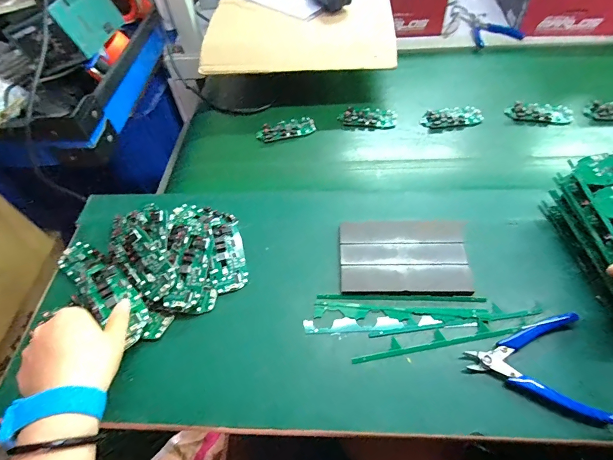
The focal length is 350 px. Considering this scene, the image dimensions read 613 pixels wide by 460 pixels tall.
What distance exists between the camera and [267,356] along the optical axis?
1.295 ft

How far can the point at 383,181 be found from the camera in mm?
534

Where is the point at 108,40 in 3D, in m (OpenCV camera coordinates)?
(-0.348, -0.332, 0.618)

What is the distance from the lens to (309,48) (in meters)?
0.610

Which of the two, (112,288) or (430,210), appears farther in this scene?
(430,210)

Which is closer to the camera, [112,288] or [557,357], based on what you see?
[557,357]

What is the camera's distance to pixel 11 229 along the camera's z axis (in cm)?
55.7

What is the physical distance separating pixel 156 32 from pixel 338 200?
540 mm

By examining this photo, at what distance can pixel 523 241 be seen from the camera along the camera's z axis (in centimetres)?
46.3

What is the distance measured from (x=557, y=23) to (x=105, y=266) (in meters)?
0.920

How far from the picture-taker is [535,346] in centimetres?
36.9

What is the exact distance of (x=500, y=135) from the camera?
0.588 meters

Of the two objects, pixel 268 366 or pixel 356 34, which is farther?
pixel 356 34

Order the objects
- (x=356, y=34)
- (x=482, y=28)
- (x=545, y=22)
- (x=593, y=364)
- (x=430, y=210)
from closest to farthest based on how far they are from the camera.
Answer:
(x=593, y=364), (x=430, y=210), (x=356, y=34), (x=545, y=22), (x=482, y=28)

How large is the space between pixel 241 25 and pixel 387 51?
0.861ft

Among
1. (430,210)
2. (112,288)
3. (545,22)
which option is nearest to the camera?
(112,288)

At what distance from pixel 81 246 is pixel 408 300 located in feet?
1.391

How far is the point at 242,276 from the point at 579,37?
2.573ft

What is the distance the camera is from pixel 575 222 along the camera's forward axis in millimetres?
416

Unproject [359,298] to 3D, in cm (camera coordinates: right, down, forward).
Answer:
(6.1, 7.9, 40.6)

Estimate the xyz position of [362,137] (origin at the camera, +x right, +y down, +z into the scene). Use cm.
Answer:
(9.4, -15.6, 59.1)

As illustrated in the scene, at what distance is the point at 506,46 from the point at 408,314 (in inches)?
24.98

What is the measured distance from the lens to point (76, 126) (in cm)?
49.7
